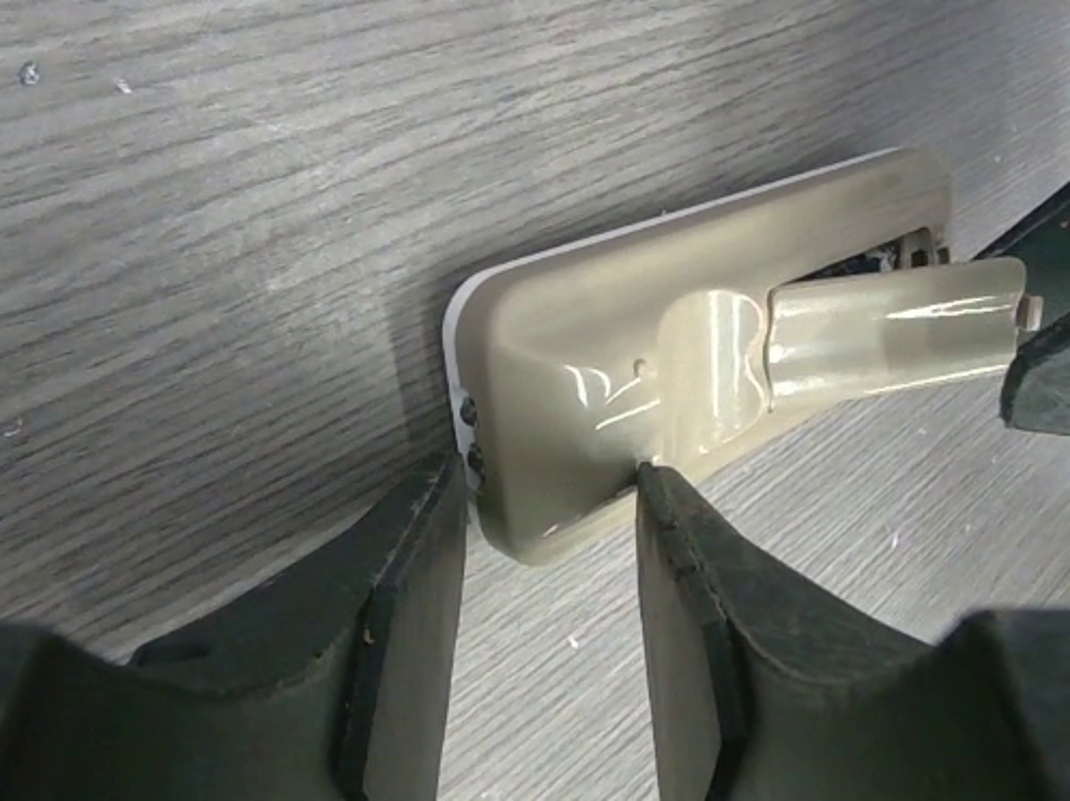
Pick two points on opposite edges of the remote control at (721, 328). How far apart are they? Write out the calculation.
True size ~ 4.5 cm
Endpoints: (673, 213), (768, 439)
Size in the image = sqrt((768 - 673)**2 + (439 - 213)**2) = 245 px
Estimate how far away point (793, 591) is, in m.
0.090
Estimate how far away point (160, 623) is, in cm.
12.6
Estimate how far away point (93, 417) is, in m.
0.115
